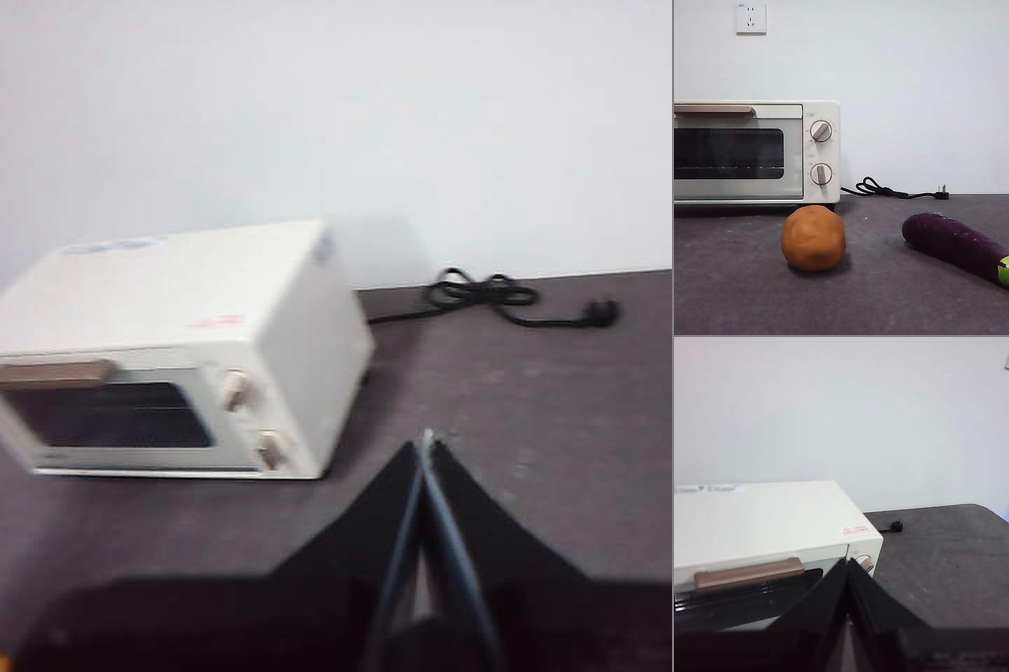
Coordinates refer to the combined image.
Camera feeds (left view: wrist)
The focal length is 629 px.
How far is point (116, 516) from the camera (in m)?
0.669
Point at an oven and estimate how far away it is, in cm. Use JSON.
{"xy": [162, 356], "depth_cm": 54.4}
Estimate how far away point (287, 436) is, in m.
0.584
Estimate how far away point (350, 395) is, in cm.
69.3
